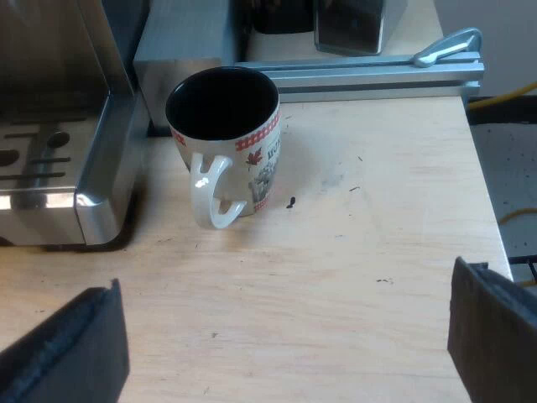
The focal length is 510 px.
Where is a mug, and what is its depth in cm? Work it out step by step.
Location: (222, 111)
Endpoints: (212, 68), (252, 213)
Size in the image = √((252 − 212)² + (213 − 68)²) = 150 px
Actual size ≈ 11.9 cm
Depth = focal length × actual size / size in the image = 510 × 11.9 / 150 = 40.5 cm
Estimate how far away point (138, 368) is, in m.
0.351
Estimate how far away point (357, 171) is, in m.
0.455
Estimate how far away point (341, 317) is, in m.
0.365
